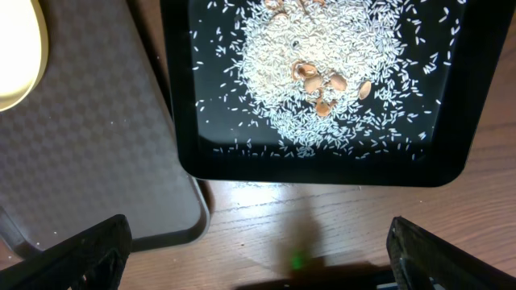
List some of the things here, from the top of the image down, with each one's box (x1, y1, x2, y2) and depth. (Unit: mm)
- black tray: [161, 0, 515, 186]; 294 mm
- gray tray: [0, 0, 209, 258]; 306 mm
- brown nut shell: [298, 64, 318, 79]; 254 mm
- brown nut shell: [330, 74, 347, 91]; 255 mm
- brown nut shell: [304, 75, 323, 93]; 258 mm
- brown nut shell: [359, 81, 372, 100]; 256 mm
- brown nut shell: [315, 97, 331, 117]; 267 mm

